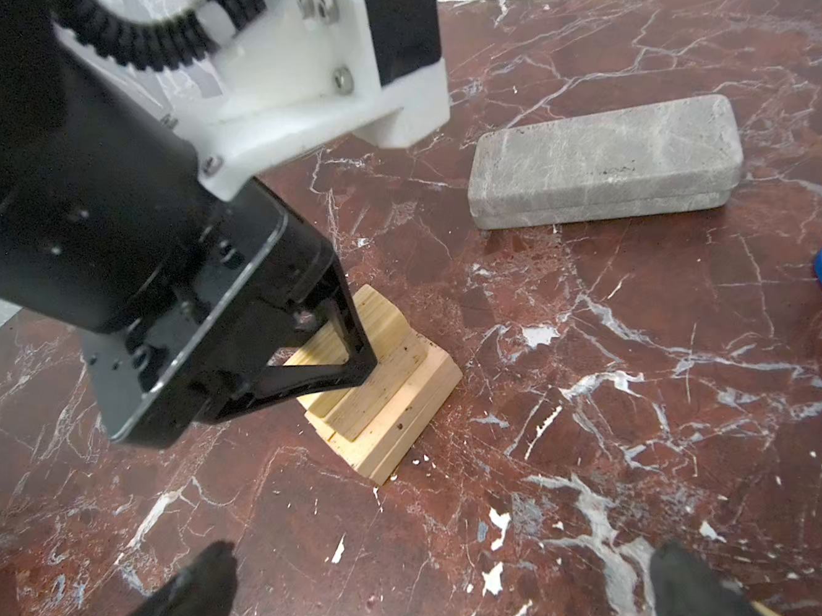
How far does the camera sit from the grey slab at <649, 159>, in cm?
Roughly 25 cm from the viewpoint.
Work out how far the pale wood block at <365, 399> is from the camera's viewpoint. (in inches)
Its depth is about 8 in.
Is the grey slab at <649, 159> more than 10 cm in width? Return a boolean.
false
